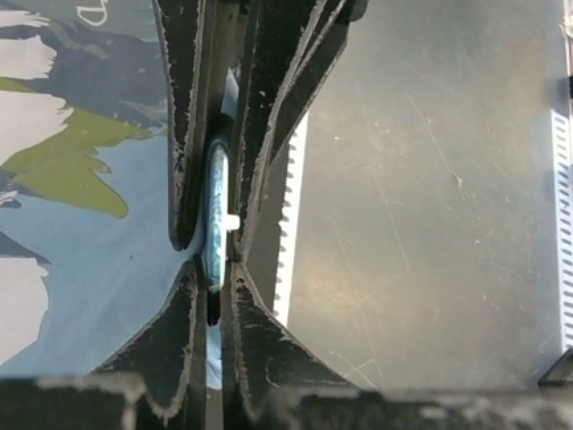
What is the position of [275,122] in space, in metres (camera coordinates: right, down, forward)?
(-0.003, -0.021, 0.129)

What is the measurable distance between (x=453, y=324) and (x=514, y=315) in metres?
0.089

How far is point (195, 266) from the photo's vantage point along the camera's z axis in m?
0.132

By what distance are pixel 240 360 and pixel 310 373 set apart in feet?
0.037

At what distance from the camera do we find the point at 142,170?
336 mm

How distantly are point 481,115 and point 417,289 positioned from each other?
20.6cm

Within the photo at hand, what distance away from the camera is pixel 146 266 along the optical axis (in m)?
0.326

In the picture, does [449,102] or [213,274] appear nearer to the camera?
[213,274]

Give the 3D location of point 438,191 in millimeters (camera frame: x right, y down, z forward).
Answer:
(131, -21, 516)

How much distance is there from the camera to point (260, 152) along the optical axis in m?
0.129

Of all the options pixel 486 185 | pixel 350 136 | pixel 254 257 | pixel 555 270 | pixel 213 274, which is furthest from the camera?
pixel 555 270

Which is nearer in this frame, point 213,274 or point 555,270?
point 213,274

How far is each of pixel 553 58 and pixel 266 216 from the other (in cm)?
47.9

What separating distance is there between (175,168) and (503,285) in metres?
0.481

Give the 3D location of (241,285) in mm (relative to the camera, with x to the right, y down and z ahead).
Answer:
(-10, 15, 120)

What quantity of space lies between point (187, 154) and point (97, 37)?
24.4 cm

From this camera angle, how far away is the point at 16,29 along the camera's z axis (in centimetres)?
30.4

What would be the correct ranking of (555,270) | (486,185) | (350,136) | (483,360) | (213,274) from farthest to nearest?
(555,270)
(486,185)
(483,360)
(350,136)
(213,274)

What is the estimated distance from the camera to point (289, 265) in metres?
0.399

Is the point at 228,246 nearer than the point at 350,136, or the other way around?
the point at 228,246

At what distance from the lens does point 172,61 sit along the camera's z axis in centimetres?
12.1

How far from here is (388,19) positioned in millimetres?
518

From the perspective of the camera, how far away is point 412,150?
0.504 meters
